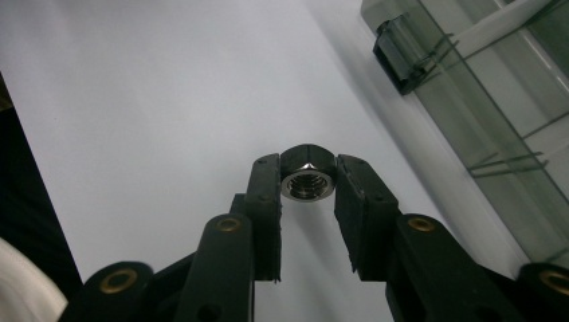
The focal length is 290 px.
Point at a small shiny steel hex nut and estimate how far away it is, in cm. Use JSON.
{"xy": [306, 160], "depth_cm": 9.5}
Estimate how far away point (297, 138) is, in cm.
14.3
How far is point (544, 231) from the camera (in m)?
0.108
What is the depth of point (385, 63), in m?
0.137
